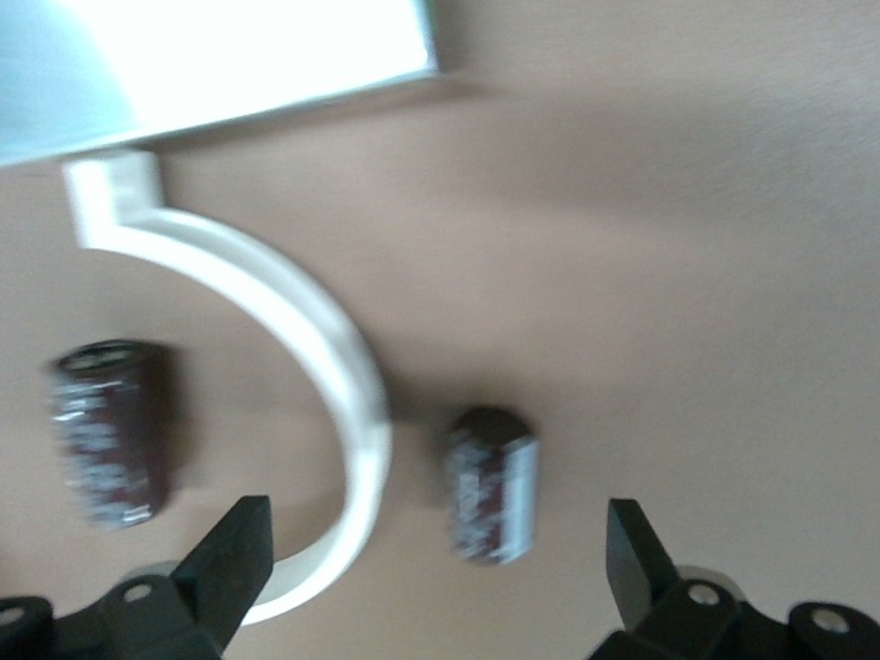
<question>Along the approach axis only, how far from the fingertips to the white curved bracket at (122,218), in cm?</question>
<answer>1.2 centimeters</answer>
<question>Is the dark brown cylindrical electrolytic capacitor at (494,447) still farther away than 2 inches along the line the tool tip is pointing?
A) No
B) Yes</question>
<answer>A)</answer>
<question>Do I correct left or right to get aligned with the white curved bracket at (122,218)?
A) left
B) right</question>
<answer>A)</answer>
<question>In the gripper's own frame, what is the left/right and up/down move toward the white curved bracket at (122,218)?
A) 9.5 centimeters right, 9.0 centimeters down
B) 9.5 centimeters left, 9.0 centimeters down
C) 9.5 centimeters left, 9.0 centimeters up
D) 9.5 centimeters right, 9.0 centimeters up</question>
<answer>C)</answer>
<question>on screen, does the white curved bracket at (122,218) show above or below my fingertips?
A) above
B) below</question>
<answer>A)</answer>
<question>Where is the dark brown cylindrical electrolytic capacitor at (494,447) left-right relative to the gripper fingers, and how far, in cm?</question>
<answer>1.7 centimeters right</answer>
